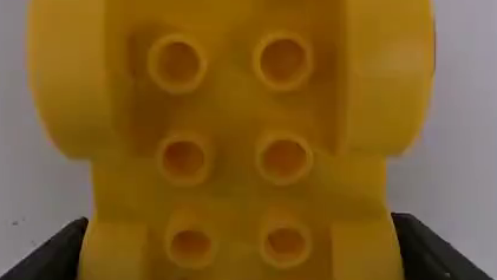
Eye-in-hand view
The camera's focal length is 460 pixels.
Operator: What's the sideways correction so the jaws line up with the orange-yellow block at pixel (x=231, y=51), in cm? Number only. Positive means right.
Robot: -0.2
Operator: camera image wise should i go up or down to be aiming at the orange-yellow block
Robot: up
